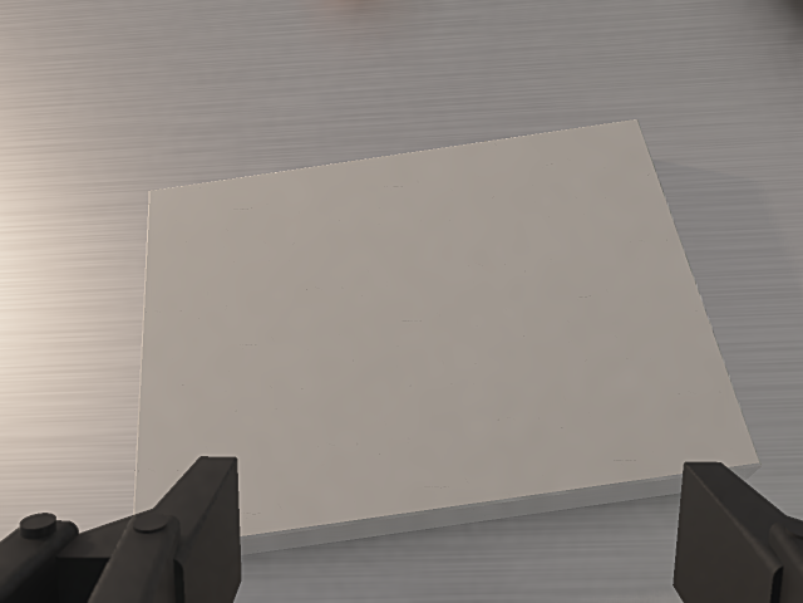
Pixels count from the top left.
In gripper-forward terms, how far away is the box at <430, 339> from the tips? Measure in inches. 4.6 inches
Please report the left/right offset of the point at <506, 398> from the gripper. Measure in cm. Right by 2.2 centimetres
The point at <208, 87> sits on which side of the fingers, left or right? Left
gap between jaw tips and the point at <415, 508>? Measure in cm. 9.1 centimetres
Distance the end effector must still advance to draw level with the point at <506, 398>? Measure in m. 0.102 metres
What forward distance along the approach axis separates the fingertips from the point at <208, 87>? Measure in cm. 22.7 centimetres
